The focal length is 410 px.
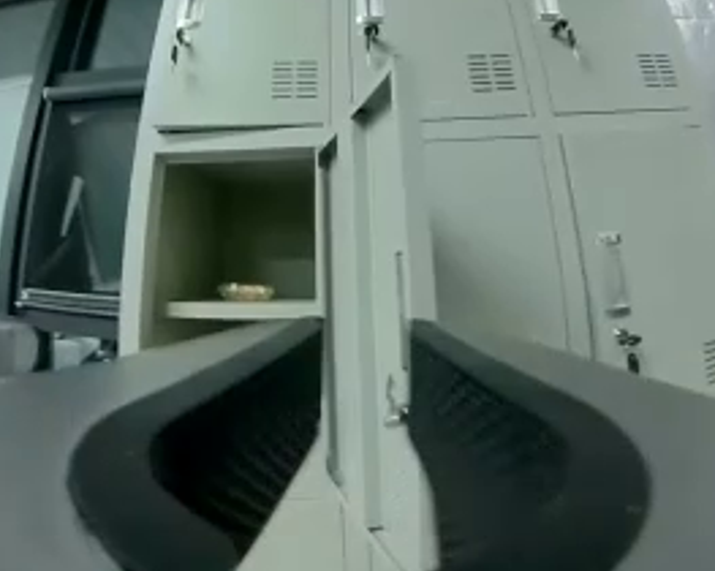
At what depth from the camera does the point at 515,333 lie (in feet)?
1.696

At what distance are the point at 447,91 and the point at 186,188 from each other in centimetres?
44.8

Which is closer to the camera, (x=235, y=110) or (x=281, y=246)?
(x=235, y=110)

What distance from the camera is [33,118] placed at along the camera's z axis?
4.021 feet

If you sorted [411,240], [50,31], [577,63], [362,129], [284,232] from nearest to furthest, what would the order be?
[411,240] < [362,129] < [577,63] < [284,232] < [50,31]

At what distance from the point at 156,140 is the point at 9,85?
1591 millimetres

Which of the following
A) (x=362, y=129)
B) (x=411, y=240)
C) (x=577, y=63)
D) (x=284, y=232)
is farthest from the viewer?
(x=284, y=232)

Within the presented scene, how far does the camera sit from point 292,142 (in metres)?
0.527

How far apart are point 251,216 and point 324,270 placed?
494 mm

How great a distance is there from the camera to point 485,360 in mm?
99

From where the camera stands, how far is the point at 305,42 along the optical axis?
1.703 ft

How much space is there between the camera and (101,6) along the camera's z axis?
4.621 ft

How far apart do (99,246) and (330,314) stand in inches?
52.50

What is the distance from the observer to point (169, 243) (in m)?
0.601

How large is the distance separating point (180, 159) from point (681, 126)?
0.762 meters

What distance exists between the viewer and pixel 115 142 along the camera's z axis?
4.509 feet

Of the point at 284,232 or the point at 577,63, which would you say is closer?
the point at 577,63

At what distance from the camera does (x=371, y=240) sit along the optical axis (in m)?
0.389

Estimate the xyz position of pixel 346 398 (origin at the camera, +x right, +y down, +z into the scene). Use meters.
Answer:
(-0.012, 0.131, 0.498)

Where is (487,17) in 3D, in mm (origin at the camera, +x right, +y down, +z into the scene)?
(203, -391, 509)

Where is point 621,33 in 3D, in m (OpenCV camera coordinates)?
(0.435, -0.371, 0.502)

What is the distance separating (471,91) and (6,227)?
158.4cm

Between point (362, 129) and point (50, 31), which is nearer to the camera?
point (362, 129)
